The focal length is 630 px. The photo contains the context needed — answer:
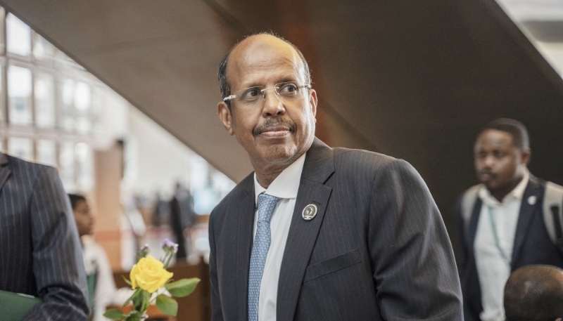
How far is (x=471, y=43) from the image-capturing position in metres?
3.19

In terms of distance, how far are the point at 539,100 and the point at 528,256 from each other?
0.97 m

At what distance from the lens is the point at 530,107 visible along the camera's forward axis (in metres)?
3.47

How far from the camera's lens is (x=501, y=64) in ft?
10.7

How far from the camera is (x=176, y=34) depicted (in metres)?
3.43

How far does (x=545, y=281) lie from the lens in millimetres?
2066

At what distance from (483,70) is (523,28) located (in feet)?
1.28

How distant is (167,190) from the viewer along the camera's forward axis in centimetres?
2170

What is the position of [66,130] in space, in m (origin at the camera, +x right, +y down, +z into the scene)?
(-3.38, -0.46, 9.88)

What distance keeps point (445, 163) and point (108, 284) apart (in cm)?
240

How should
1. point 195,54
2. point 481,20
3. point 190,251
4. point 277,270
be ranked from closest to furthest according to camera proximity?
point 277,270 → point 481,20 → point 195,54 → point 190,251

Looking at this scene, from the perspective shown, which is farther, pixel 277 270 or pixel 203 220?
pixel 203 220

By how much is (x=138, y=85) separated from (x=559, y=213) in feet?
8.14

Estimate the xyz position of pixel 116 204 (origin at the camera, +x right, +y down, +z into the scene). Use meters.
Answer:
(-3.31, 0.89, 12.59)

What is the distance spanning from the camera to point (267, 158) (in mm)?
1608

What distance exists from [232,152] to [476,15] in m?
1.99

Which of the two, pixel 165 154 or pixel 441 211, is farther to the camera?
pixel 165 154

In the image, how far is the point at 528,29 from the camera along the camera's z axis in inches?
118

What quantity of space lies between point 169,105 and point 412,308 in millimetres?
2966

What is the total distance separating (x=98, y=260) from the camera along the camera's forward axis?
14.2 ft

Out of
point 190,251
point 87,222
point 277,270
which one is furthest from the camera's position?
point 190,251

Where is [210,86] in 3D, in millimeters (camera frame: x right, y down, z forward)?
(-434, -457, 3852)

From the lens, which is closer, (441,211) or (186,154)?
(441,211)
